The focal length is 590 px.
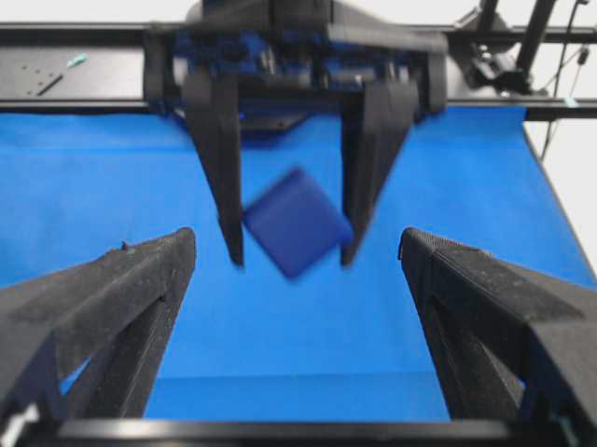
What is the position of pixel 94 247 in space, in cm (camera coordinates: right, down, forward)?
(-17.2, 2.5, 53.0)

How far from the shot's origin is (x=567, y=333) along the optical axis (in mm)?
89

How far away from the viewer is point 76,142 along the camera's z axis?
622mm

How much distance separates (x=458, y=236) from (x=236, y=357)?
0.24 m

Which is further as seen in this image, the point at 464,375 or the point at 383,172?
the point at 383,172

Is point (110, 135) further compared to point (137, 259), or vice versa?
point (110, 135)

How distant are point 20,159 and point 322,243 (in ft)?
1.58

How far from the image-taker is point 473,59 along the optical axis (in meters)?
0.76

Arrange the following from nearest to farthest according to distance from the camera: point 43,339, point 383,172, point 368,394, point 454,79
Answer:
point 43,339
point 383,172
point 368,394
point 454,79

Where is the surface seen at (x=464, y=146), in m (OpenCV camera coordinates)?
(0.191, -0.079, 0.644)

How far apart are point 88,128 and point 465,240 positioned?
403mm

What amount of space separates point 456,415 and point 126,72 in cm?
67.5

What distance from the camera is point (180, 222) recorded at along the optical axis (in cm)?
55.4

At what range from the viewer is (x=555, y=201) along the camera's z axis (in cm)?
59.1

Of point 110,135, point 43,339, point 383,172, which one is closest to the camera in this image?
point 43,339

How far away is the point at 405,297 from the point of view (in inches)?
19.88

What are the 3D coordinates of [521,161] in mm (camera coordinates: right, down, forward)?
(249, -62, 631)

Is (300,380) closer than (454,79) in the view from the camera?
Yes

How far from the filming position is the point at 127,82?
705 mm

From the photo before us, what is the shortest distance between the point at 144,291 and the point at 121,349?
17 millimetres

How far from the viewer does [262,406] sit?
433 millimetres

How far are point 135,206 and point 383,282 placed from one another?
0.24 m

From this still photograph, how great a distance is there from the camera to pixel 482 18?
775mm
